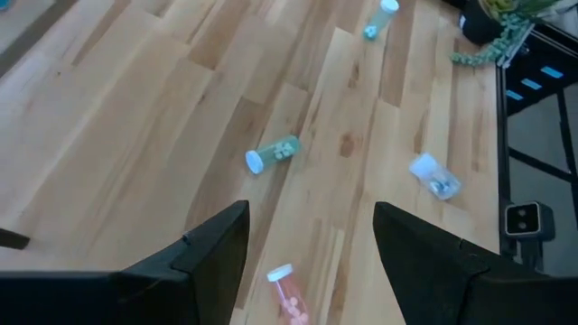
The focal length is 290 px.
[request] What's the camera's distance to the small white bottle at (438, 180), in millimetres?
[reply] roughly 393 mm
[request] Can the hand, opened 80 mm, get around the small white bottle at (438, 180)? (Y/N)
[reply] Y
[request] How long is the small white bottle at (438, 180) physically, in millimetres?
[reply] roughly 69 mm
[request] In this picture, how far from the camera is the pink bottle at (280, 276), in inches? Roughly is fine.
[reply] roughly 11 in
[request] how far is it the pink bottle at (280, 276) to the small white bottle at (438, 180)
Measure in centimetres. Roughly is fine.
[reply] roughly 25 cm
